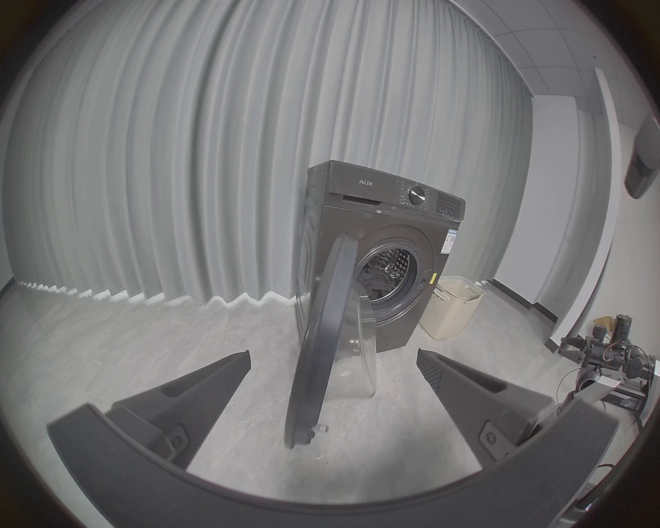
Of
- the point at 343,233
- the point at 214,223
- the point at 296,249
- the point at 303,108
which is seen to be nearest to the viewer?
the point at 343,233

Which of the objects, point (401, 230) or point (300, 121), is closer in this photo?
point (401, 230)

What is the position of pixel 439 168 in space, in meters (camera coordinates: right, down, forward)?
(0.798, -0.689, 1.064)

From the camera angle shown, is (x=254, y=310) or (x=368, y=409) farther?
(x=254, y=310)

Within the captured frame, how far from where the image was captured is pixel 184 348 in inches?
27.04

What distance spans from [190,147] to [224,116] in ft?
0.738

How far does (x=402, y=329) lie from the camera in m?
0.836

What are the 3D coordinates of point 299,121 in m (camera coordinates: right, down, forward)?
(-0.149, -0.714, 0.739)

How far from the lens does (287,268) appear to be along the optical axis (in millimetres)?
1098

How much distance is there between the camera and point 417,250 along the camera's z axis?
0.640 metres

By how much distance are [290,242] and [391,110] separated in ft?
3.308

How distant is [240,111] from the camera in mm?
656

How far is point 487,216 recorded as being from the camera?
143.3 cm

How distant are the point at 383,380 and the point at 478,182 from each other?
174.8cm

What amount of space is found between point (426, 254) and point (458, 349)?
2.647 feet

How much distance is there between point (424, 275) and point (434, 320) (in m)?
0.518

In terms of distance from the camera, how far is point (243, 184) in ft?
2.702

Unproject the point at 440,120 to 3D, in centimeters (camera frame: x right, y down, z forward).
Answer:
(77.8, -99.9, 89.6)

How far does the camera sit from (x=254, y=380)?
0.654 meters

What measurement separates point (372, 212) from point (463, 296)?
1149 millimetres

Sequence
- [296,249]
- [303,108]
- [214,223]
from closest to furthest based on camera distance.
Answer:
[303,108]
[214,223]
[296,249]

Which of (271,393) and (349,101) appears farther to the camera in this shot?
(349,101)

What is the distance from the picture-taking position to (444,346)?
96.5 cm
